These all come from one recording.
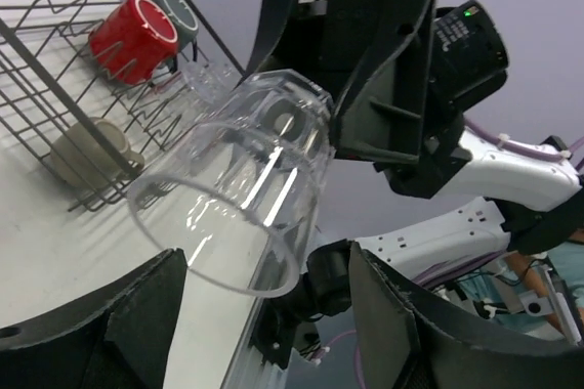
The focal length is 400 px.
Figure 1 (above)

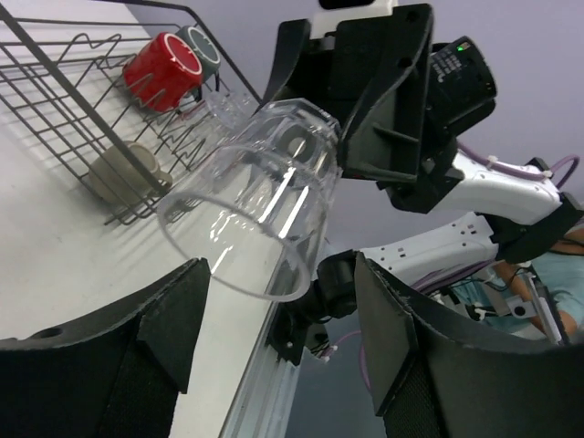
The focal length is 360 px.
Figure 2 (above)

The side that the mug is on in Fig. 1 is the left.
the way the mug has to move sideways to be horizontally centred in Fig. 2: right.
